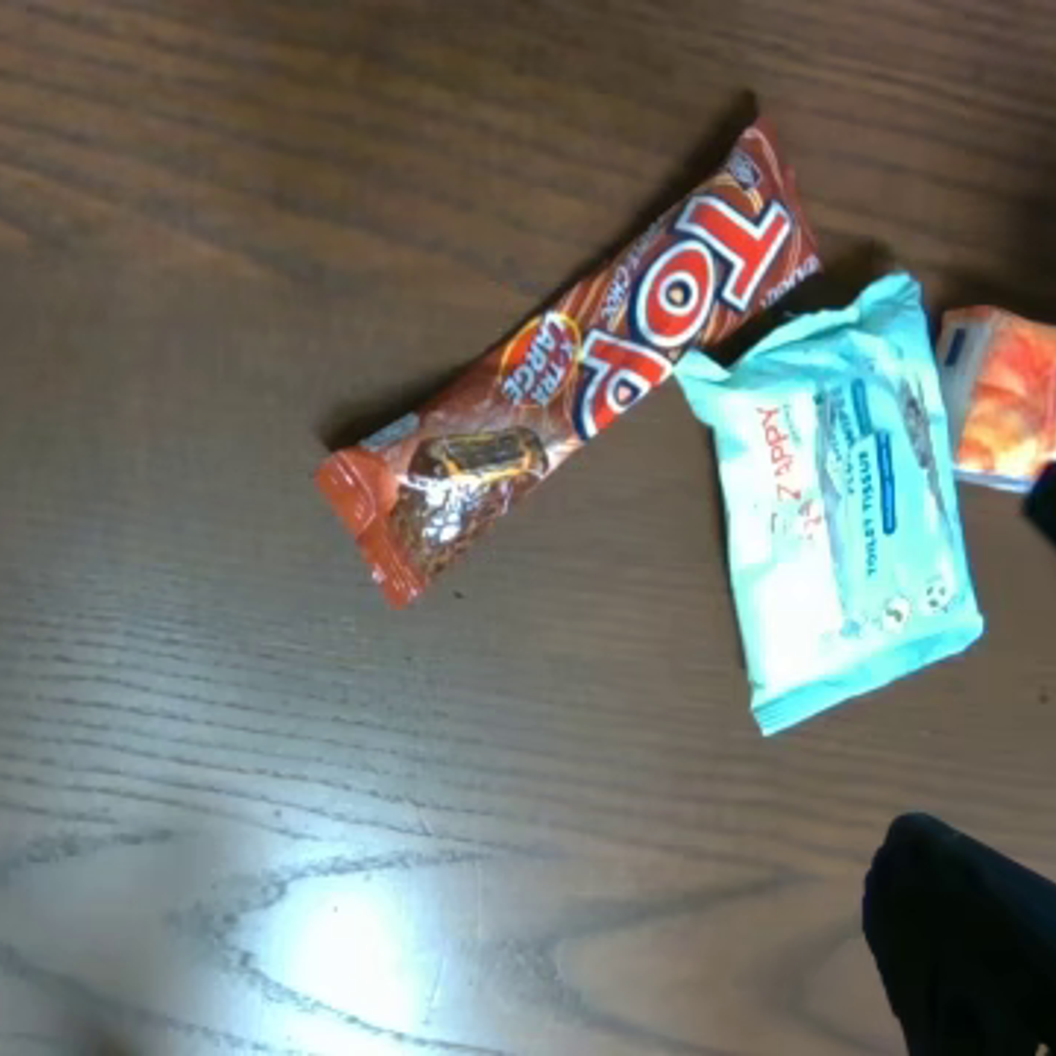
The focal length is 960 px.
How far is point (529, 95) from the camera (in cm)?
29.3
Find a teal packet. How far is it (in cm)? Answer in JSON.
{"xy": [822, 412], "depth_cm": 27.9}
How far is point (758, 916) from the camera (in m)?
0.340
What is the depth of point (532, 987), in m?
0.335
